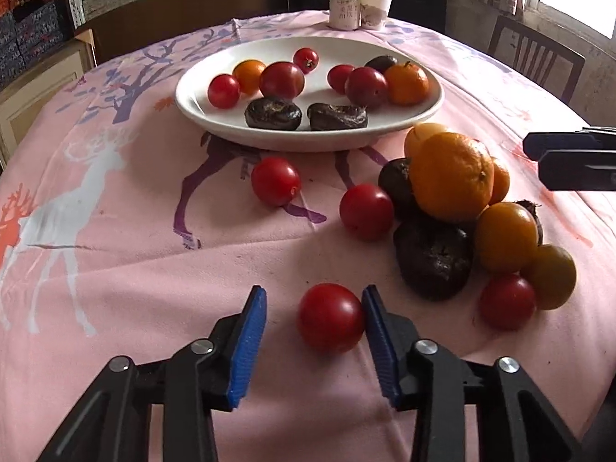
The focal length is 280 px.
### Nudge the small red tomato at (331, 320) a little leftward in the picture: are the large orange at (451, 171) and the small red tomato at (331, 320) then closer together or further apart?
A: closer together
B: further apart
B: further apart

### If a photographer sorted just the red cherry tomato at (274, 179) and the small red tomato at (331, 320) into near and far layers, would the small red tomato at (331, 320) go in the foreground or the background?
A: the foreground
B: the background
A: the foreground

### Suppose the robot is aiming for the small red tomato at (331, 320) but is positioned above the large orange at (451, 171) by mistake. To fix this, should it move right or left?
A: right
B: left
B: left

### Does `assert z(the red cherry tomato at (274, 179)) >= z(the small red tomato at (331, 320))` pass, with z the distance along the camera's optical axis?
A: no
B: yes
B: yes

